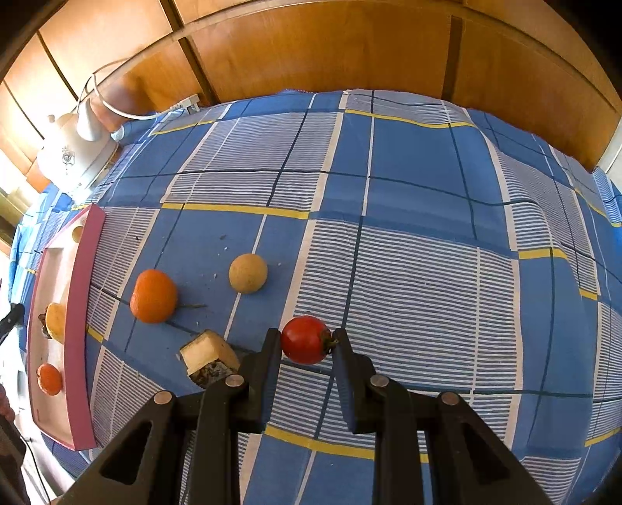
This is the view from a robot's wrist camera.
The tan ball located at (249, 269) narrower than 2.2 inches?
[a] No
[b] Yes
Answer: b
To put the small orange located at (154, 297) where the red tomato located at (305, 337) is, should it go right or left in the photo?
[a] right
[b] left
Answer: a
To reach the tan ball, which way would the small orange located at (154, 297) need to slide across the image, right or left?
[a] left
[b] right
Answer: b
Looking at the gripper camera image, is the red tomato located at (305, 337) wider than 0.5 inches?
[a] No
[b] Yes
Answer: b
